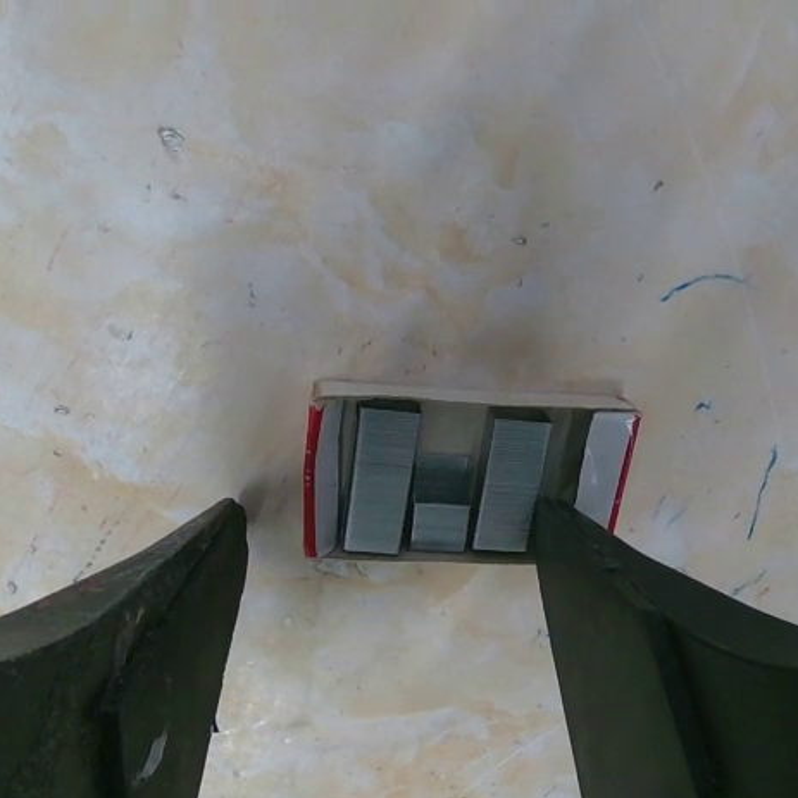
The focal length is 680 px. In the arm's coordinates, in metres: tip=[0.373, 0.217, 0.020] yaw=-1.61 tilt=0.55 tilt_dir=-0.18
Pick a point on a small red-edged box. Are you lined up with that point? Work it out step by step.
Small red-edged box: at (593, 426)
Spot straight below the gripper: (394, 510)
Offset right in the image ≈ 0.041 m
Offset up in the image ≈ 0.021 m
Image right, in the arm's axes = (cos(yaw), sin(yaw)) = (cos(-1.61), sin(-1.61)) = (-0.039, -0.999)
Image up, in the arm's axes = (-sin(yaw), cos(yaw)) = (0.999, -0.039)
Move = offset right * image right + offset up * image up = 0.041 * (-0.039, -0.999) + 0.021 * (0.999, -0.039) = (0.019, -0.042) m
Goal = tip + move = (0.373, 0.217) + (0.019, -0.042) = (0.392, 0.175) m
Length of the move = sqrt(0.019^2 + (-0.042)^2) = 0.046 m
Lined up (within 0.02 m)? 0.046 >= 0.02, so no
